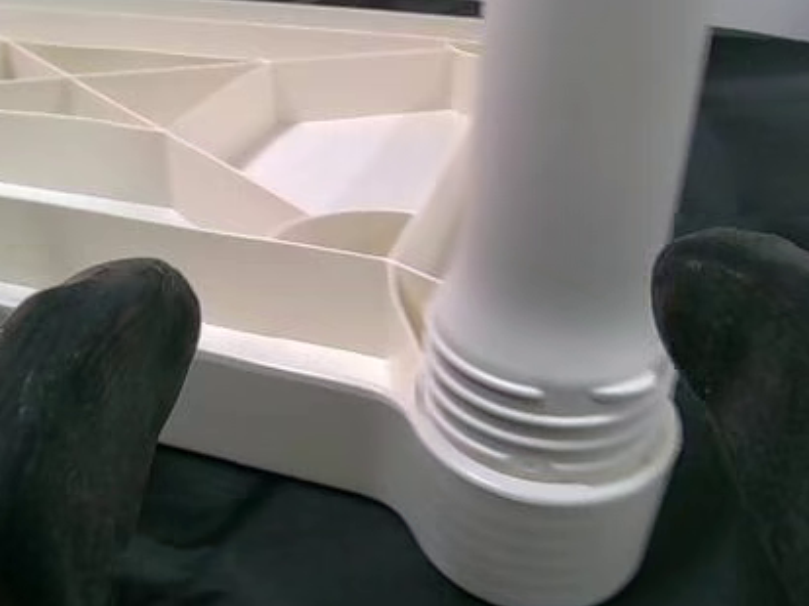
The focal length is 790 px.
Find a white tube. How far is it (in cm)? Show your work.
Pixel: (546, 380)
Endpoints: (474, 156), (681, 181)
Size in pixels = sqrt((681 - 474)^2 + (181 - 156)^2) = 209 px
Real size ≈ 3.7 cm
Depth = focal length * real size / size in pixels = 790 * 3.7 / 209 = 14.0 cm
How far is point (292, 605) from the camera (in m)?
0.17
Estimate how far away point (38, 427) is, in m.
0.06
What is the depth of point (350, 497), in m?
0.20
